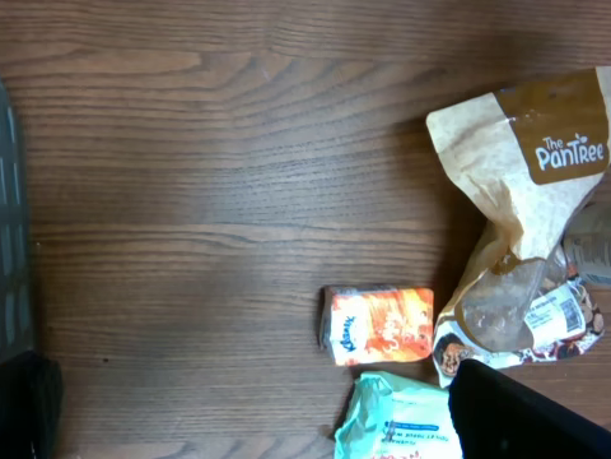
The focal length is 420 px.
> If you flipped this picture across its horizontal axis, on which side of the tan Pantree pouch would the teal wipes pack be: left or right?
left
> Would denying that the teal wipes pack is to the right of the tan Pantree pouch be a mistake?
no
